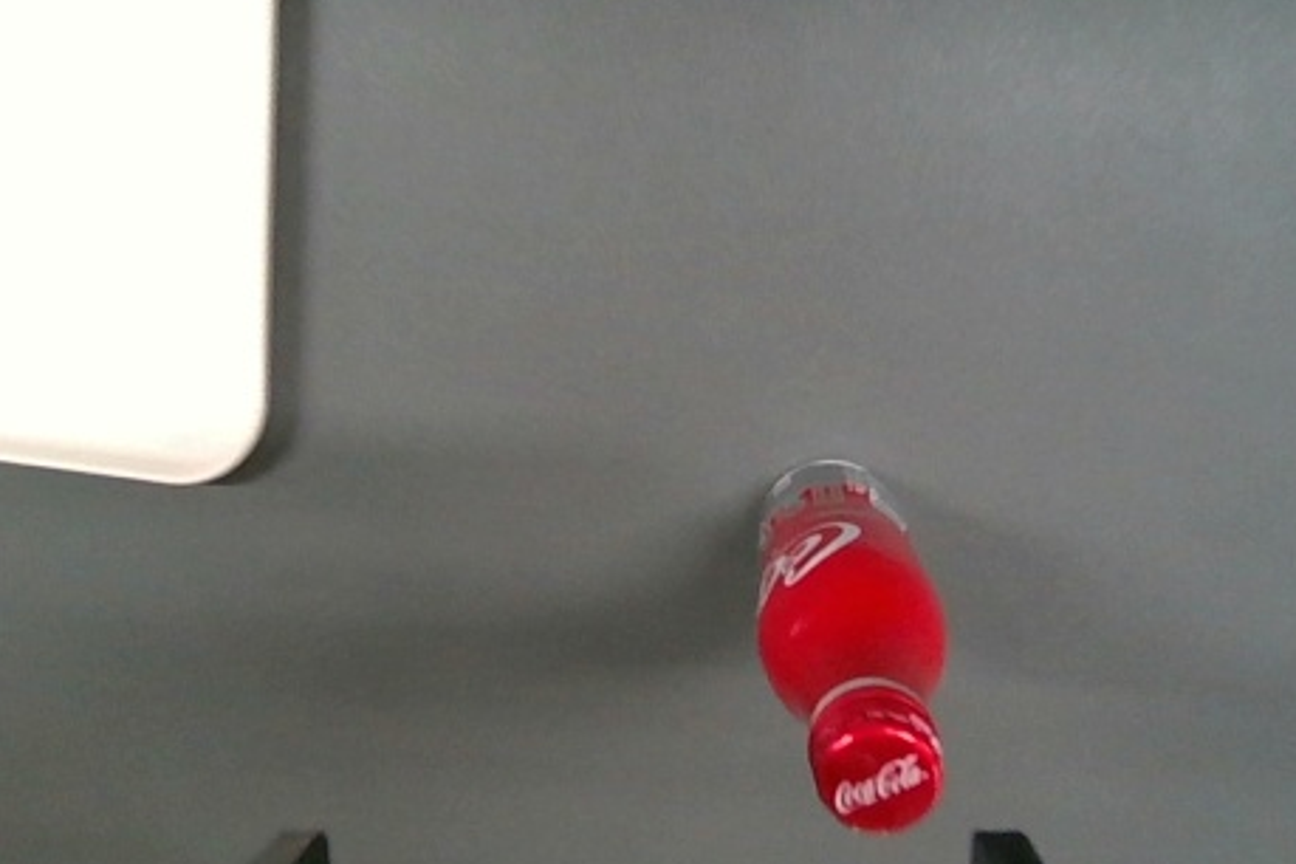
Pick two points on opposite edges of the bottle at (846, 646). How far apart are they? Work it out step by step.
True span ≈ 4.5 cm
Endpoints: (760, 646), (944, 646)
Apparent span = 944 - 760 = 184 px
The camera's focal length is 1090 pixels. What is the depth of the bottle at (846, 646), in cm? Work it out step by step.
Depth = focal length × true span / apparent span = 1090 × 4.5 / 184 = 26.7 cm
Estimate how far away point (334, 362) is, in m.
0.40
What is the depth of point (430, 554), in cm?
41.2
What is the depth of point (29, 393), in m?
0.40
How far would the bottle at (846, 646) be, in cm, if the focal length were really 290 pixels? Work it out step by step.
Depth = focal length × true span / apparent span = 290 × 4.5 / 184 = 7.1 cm
